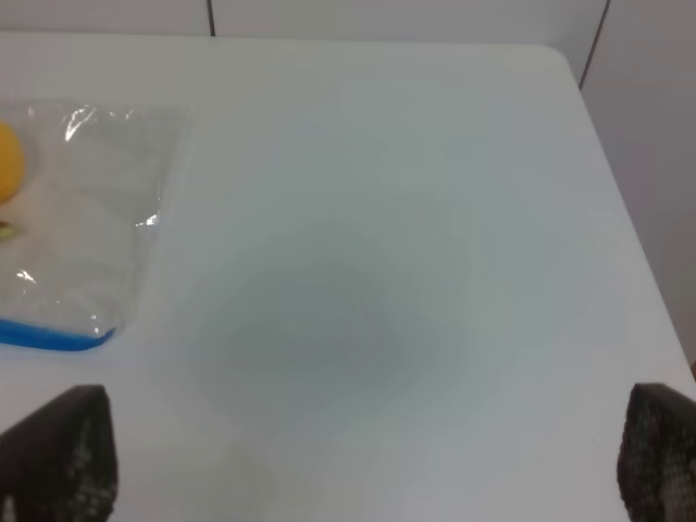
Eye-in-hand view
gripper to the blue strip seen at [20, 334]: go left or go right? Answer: left
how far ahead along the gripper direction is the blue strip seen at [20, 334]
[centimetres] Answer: about 28 cm
